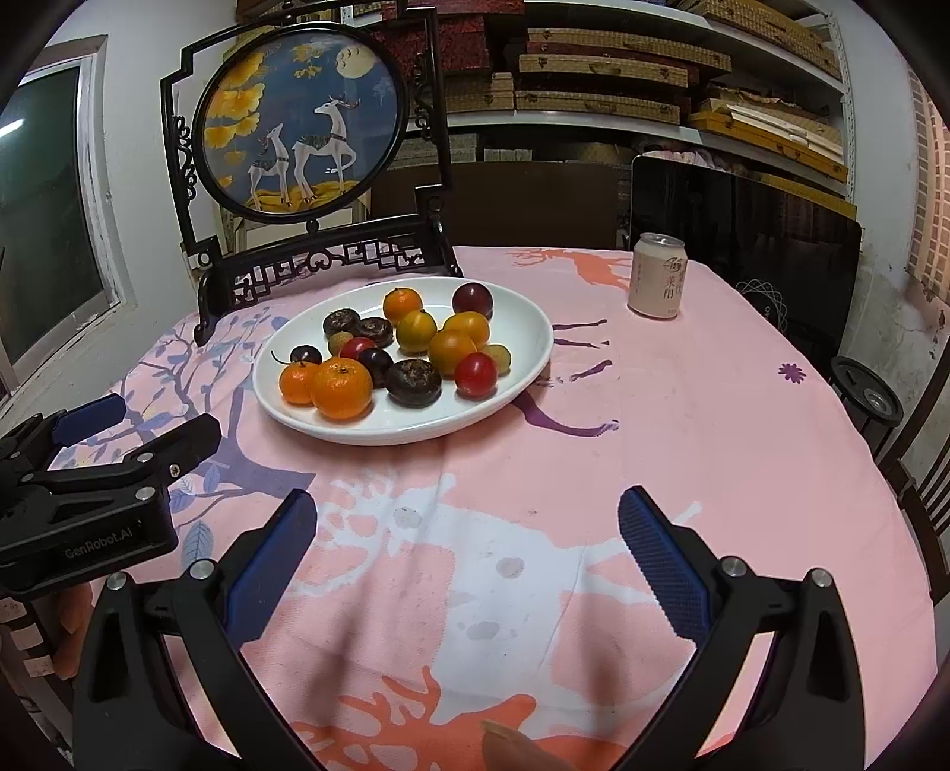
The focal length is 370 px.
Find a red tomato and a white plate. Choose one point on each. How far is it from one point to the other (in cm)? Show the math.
Red tomato: at (476, 373), depth ≈ 25.9 cm
White plate: at (522, 327), depth ≈ 33.2 cm
Offset in the image plane ≈ 6.3 cm
Depth offset = 33.2 - 25.9 = 7.3 cm
Straight-line distance = sqrt(offset in the image plane^2 + depth offset^2) = sqrt(6.3^2 + 7.3^2) = 9.6 cm
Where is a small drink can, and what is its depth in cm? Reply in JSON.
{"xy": [658, 274], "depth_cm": 34.9}
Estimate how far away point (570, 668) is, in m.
0.121
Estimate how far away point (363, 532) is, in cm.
18.9
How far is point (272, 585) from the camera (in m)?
0.074
